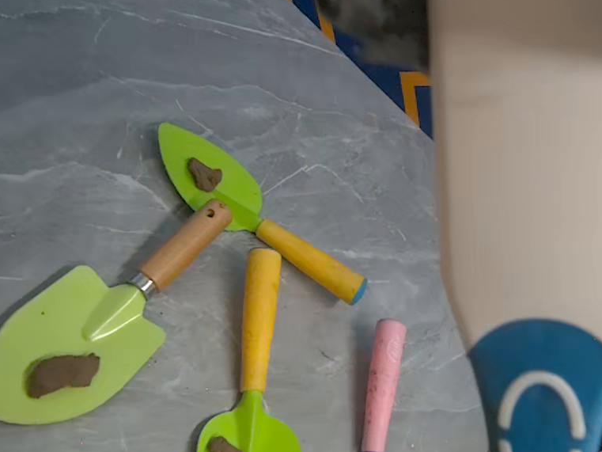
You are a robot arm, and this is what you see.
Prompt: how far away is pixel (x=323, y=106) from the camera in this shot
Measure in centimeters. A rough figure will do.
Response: Approximately 63 centimeters.

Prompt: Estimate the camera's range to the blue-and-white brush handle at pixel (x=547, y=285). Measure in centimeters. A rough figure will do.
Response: Roughly 7 centimeters from the viewpoint.

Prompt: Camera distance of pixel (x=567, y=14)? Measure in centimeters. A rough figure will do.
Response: Estimated at 6 centimeters.

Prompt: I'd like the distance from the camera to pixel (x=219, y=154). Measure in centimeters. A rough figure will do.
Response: I'd estimate 50 centimeters.

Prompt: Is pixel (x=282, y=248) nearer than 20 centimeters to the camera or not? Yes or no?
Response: No.

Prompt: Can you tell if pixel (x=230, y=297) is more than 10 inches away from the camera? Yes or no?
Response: Yes.

